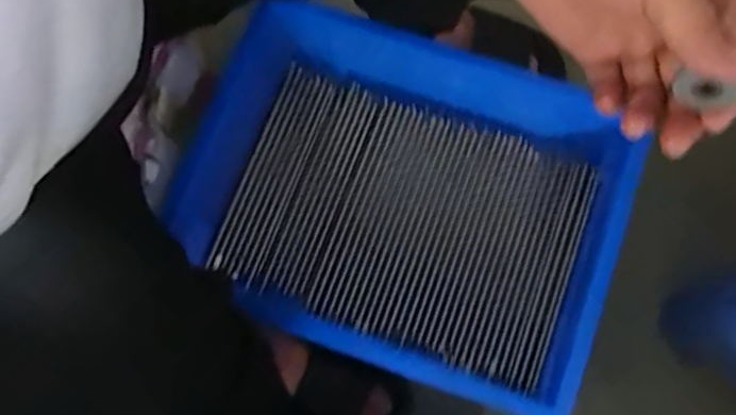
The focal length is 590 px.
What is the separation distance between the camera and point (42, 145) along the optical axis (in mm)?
303

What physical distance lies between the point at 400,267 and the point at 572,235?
18.4 centimetres

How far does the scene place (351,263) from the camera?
0.642 m

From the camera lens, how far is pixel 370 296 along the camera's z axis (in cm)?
62.8

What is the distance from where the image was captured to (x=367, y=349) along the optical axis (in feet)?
1.776

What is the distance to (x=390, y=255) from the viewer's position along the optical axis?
0.645 metres

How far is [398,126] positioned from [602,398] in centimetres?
39.6

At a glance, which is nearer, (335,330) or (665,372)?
(335,330)

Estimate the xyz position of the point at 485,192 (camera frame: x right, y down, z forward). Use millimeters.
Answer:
(129, -17, 644)

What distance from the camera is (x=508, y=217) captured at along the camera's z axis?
631mm

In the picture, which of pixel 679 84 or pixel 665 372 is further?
pixel 665 372

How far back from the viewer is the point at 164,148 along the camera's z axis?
0.590m

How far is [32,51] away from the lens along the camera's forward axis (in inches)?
10.26

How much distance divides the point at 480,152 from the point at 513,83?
0.294 ft

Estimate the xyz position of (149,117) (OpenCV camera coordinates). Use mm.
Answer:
(-203, -84, 571)

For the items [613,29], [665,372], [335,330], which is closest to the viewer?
[613,29]

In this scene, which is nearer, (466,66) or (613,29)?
(613,29)

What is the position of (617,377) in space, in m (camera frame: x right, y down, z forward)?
(0.292, 0.199, 0.677)

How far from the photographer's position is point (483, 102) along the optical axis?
0.631 m

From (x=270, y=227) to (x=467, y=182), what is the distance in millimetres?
220

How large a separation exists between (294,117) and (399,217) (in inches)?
6.51

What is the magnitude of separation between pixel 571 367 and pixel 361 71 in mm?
387

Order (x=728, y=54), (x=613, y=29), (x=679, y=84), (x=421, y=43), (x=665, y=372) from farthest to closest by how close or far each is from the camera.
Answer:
1. (x=665, y=372)
2. (x=421, y=43)
3. (x=613, y=29)
4. (x=679, y=84)
5. (x=728, y=54)
